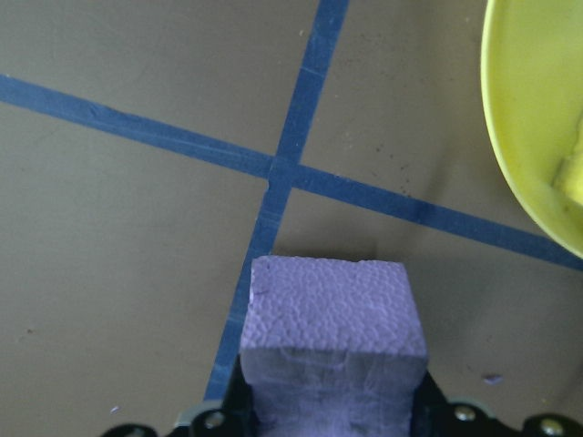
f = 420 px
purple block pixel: x=332, y=342
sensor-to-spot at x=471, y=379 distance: 21.4 centimeters
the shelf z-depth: shelf not visible
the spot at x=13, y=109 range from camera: 16.7 centimeters
